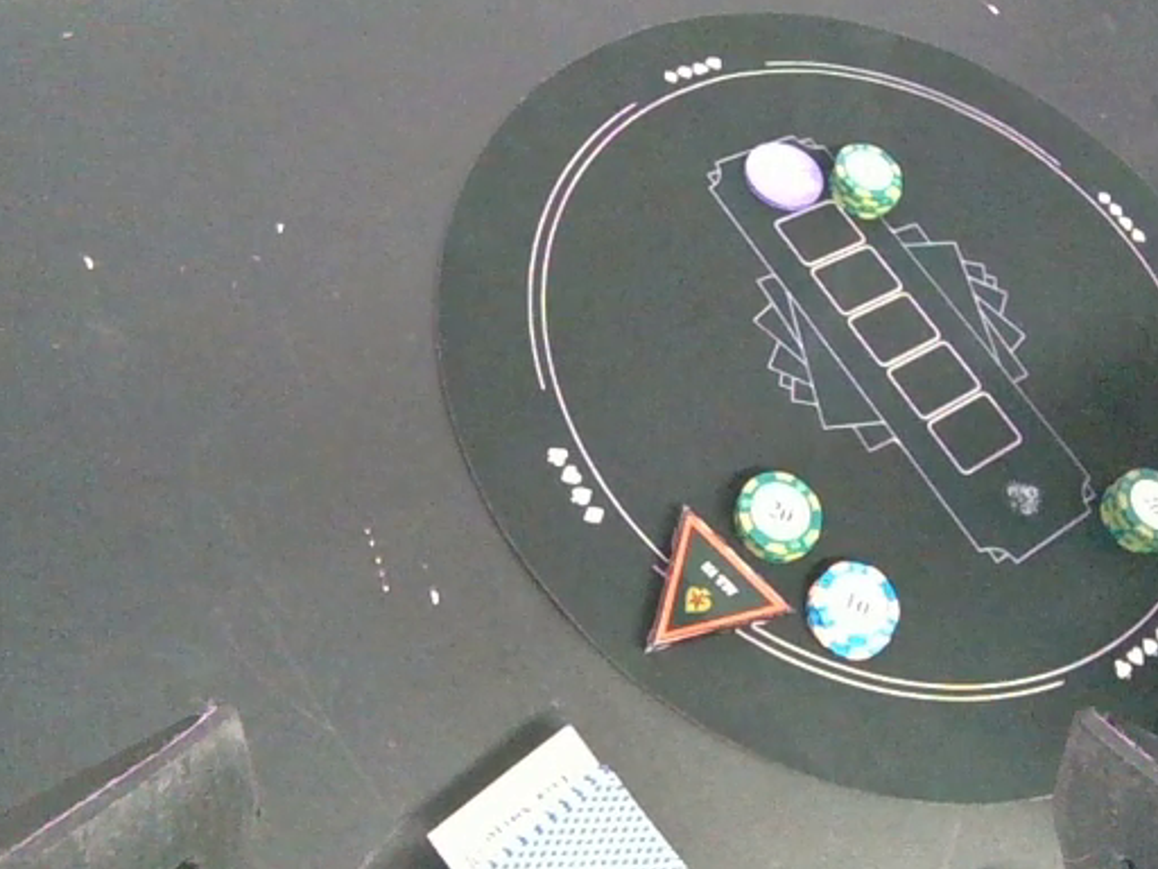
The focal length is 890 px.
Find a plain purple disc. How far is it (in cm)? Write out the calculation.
Position in the image: (785, 175)
Edge pixels: (747, 157), (822, 195)
Size in pixels = sqrt((822 - 747)^2 + (195 - 157)^2) = 84 px
Actual size: about 4.8 cm
Distance from the camera = focal length * actual size / size in pixels = 890 * 4.8 / 84 = 50.9 cm
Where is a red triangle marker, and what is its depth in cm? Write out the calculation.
Position in the image: (715, 594)
Edge pixels: (685, 507), (719, 629)
Size in pixels = sqrt((719 - 685)^2 + (629 - 507)^2) = 127 px
Actual size: about 5.7 cm
Distance from the camera = focal length * actual size / size in pixels = 890 * 5.7 / 127 = 39.9 cm
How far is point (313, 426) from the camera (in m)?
0.397
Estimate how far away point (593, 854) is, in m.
0.313
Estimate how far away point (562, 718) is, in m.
0.366
